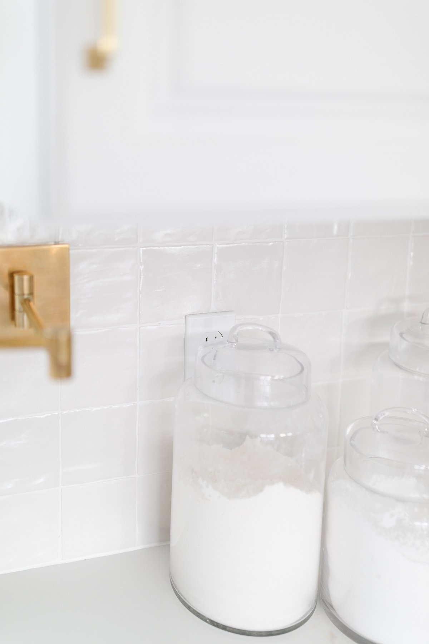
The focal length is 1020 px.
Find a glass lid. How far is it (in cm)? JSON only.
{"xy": [252, 370], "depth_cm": 107.9}
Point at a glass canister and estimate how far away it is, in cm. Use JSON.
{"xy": [247, 486], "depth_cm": 103.5}
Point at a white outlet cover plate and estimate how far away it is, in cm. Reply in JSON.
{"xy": [200, 332], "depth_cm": 116.2}
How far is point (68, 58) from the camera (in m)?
0.730
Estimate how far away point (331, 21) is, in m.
0.792
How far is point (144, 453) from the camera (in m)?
1.184
